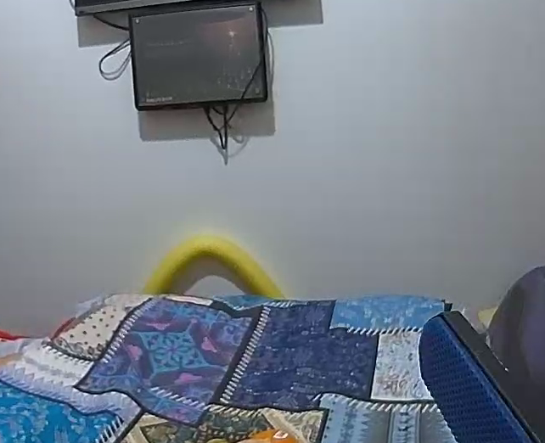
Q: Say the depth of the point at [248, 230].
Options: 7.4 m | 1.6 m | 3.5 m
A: 1.6 m
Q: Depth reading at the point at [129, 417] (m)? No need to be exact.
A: 0.6 m
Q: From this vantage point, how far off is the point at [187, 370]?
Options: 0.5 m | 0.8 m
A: 0.8 m
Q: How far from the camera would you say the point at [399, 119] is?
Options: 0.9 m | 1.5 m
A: 1.5 m
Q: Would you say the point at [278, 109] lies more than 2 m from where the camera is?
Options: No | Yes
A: No
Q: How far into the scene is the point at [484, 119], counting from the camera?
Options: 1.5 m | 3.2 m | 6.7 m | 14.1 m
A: 1.5 m
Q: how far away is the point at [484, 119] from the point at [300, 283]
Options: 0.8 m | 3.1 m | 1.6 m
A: 0.8 m
